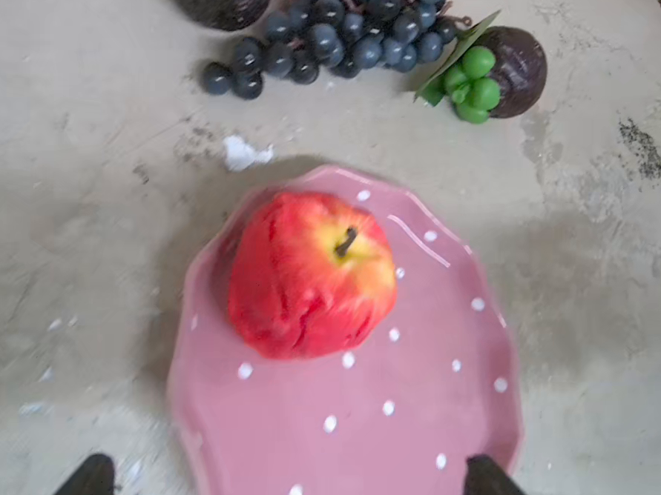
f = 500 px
- A gripper starting at the camera moves straight at a fixed speed. Which of the red apple located at (x=314, y=263) or the dark brown fruit located at (x=521, y=66) takes more time to reach?
- the dark brown fruit
- If the robot clears objects from left to right in the image, which does it pick first, the dark brown fruit located at (x=521, y=66) or the red apple located at (x=314, y=263)?
- the red apple
- Towing the dark brown fruit located at (x=521, y=66) and the red apple located at (x=314, y=263) away from the lens together, is the red apple located at (x=314, y=263) the trailing one?
- yes
- Which way should the gripper drift, left or right, to steer clear of the dark brown fruit located at (x=521, y=66)?
- left
